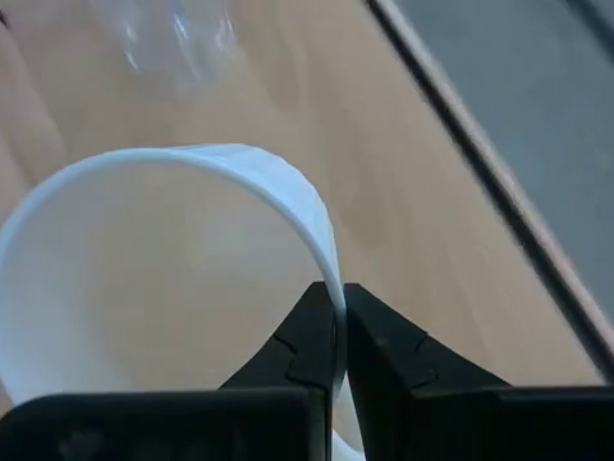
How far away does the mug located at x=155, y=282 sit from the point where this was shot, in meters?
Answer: ~0.13 meters
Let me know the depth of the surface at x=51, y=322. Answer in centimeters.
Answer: ~11 centimeters
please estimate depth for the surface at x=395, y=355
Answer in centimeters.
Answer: ~7 centimeters
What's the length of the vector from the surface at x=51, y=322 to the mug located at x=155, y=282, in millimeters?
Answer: ~31 millimeters
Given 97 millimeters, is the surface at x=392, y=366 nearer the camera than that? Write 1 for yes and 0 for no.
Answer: 1
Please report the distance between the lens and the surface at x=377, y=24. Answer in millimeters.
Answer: ~260 millimeters
